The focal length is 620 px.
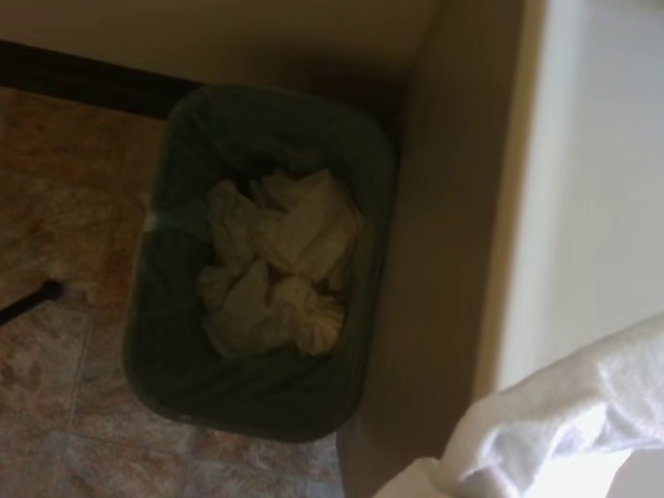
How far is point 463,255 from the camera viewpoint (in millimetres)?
320

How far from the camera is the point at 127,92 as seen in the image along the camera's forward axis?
1.076 metres

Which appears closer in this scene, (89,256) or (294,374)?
(294,374)

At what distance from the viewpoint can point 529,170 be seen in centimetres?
26.2

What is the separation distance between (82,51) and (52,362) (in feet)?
1.681

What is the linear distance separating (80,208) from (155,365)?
1.568ft

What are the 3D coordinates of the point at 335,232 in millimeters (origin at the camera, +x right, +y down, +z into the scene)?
(-7, -29, 881)

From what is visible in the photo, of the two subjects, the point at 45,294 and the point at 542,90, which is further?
the point at 45,294

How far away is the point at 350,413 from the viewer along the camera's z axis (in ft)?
2.245

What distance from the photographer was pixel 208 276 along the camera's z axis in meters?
0.872

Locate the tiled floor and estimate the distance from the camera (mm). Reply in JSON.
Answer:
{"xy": [62, 250], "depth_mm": 1070}

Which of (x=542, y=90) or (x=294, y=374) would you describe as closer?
(x=542, y=90)

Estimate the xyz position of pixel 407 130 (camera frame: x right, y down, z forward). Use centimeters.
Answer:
(7.1, -13.2, 66.7)

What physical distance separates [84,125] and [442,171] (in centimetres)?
85.3

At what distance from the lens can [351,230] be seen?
2.915 feet

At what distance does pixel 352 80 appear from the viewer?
0.814 metres

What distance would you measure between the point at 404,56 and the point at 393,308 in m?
0.307

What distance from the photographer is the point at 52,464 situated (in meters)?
1.051
